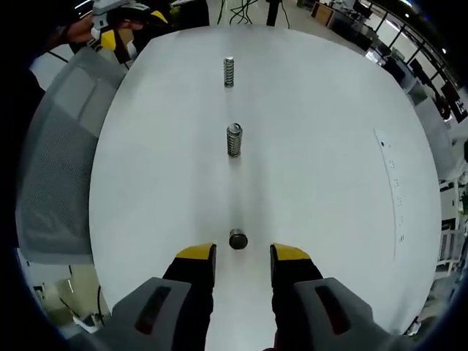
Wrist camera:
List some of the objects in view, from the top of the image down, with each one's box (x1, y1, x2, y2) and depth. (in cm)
1. metal spring: [224, 56, 234, 87], 17.7 cm
2. metal spring: [227, 123, 243, 157], 14.3 cm
3. black metal cylinder: [229, 228, 248, 250], 11.9 cm

